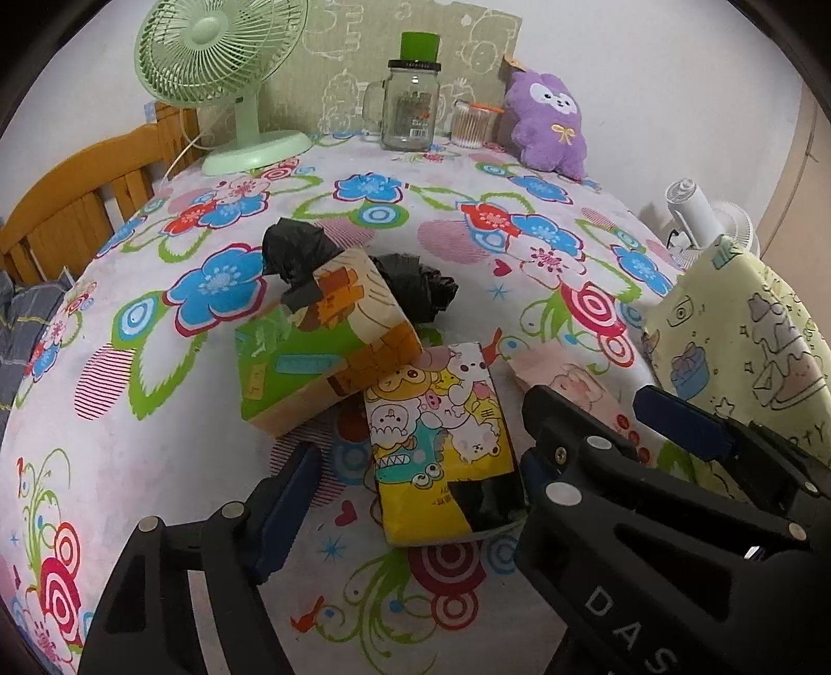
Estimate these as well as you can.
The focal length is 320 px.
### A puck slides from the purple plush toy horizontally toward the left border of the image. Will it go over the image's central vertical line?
yes

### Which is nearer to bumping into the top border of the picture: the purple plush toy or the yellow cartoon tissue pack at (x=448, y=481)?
the purple plush toy

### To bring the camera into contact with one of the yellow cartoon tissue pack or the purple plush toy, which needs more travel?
the purple plush toy

